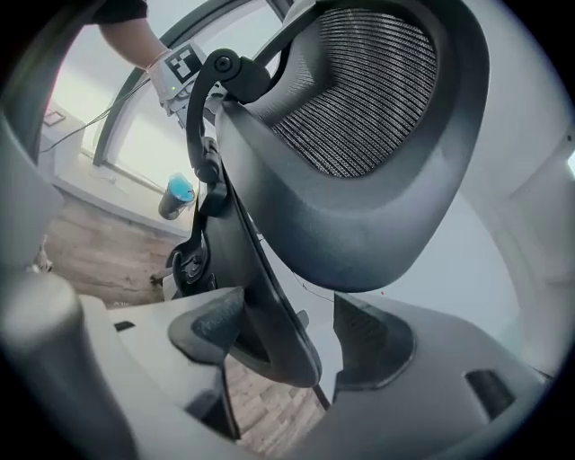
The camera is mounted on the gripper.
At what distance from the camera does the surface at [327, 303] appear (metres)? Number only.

0.975

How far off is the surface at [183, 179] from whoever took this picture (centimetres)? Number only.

83.5

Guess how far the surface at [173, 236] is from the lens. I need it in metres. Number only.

0.931

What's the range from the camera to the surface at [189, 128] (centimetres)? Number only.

8.4

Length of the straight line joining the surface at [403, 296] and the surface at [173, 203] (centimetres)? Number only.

198.0

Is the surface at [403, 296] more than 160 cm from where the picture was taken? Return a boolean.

False

